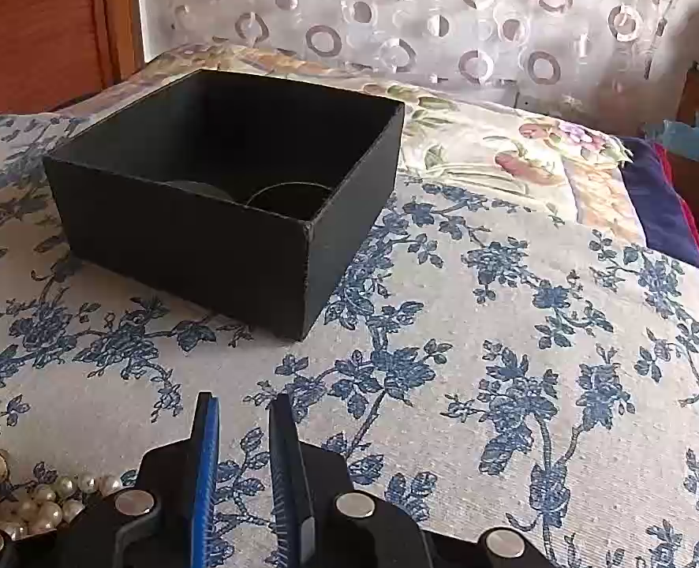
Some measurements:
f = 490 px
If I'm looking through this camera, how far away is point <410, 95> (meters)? It's about 1.203 m away.
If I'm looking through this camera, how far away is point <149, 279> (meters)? It's about 0.198 m away.
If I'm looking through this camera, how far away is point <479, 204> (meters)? It's about 0.280 m away.
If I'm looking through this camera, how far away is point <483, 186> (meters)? It's about 0.904 m away.
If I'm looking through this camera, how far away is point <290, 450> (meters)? It's about 0.095 m away.
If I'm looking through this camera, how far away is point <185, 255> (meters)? It's about 0.179 m away.
